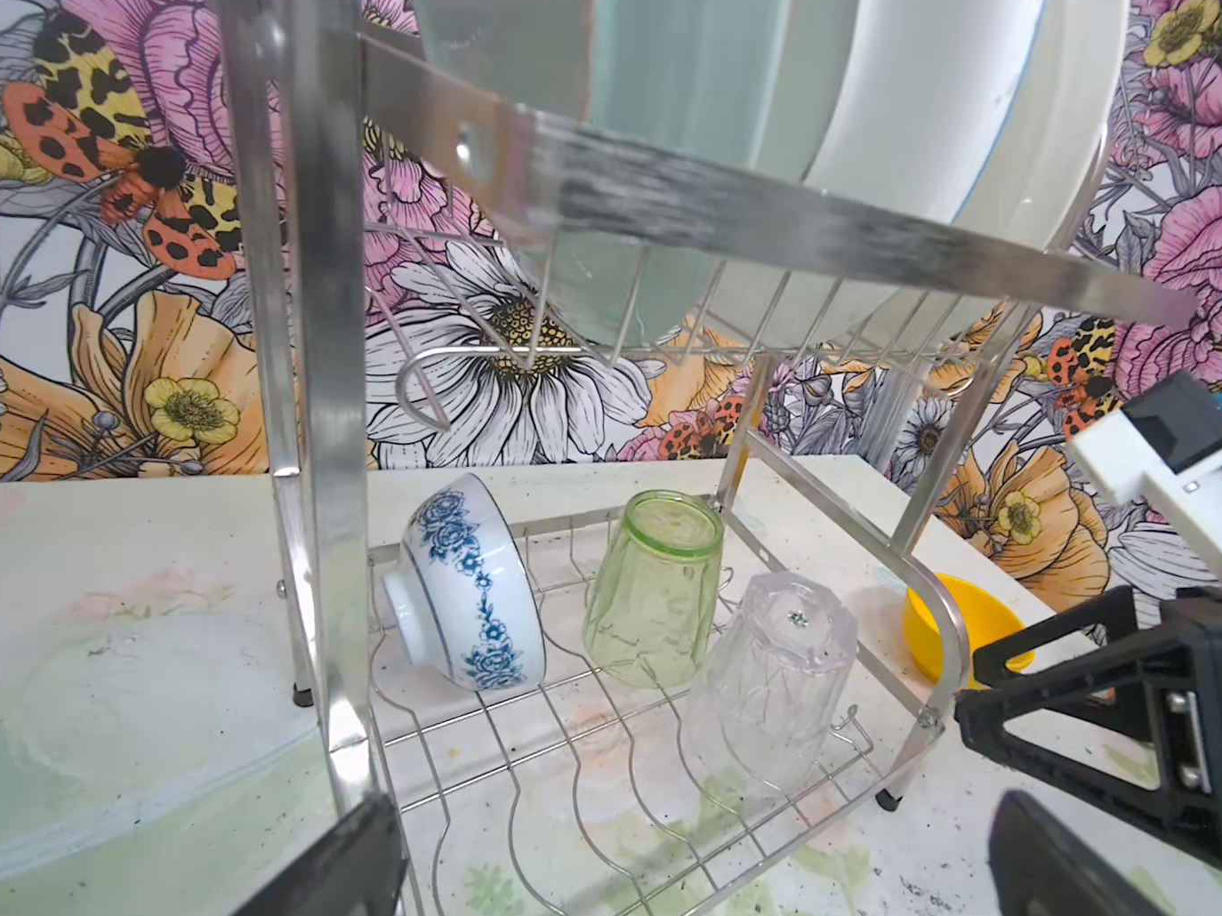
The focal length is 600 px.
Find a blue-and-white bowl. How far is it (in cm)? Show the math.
Position in the image: (456, 585)
Edges: (425, 501), (495, 688)
Size in pixels = √((495 - 425)² + (688 - 501)²) = 200 px
True size ≈ 9.6 cm
Distance from the camera = focal length · true size / size in pixels = 600 · 9.6 / 200 = 28.8 cm
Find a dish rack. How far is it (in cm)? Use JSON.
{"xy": [557, 178], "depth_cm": 7.5}
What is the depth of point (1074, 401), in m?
0.732
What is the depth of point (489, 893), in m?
0.304
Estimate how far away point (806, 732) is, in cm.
32.2
